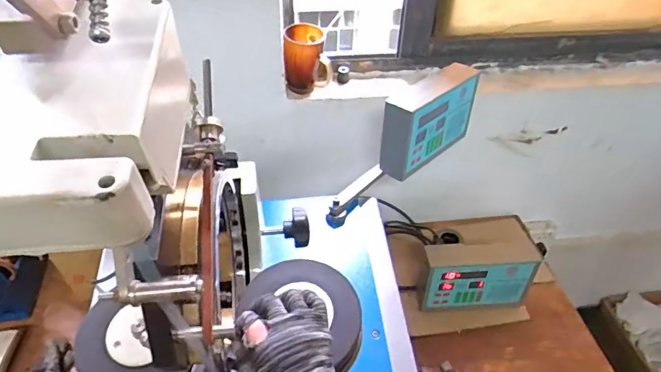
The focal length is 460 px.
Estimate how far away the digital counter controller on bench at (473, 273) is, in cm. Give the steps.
Opposite edges: (419, 278), (536, 273)
True size ≈ 25.1 cm
Apparent size = √((536 − 419)² + (278 − 273)²) = 117 px
Depth = focal length × true size / apparent size = 460 × 25.1 / 117 = 98.7 cm
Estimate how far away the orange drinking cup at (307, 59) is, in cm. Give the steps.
Opposite edges: (308, 23), (294, 93)
True size ≈ 14.2 cm
Apparent size = √((308 − 294)² + (93 − 23)²) = 71 px
Depth = focal length × true size / apparent size = 460 × 14.2 / 71 = 92.0 cm
